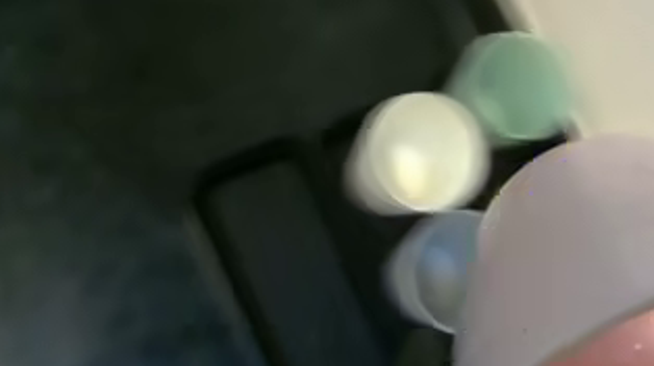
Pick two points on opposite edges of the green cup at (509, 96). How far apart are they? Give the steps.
True size ≈ 7.6 cm
Opposite edges: (500, 32), (517, 143)
Size in pixels = √((517 - 500)² + (143 - 32)²) = 112 px
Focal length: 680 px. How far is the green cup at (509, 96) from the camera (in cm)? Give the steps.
Distance from the camera = focal length × true size / size in pixels = 680 × 7.6 / 112 = 46.1 cm
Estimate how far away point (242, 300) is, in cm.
42.9
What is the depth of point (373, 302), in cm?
45.6
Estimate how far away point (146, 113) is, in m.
0.431
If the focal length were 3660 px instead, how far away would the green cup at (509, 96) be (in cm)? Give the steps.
Distance from the camera = focal length × true size / size in pixels = 3660 × 7.6 / 112 = 248.4 cm
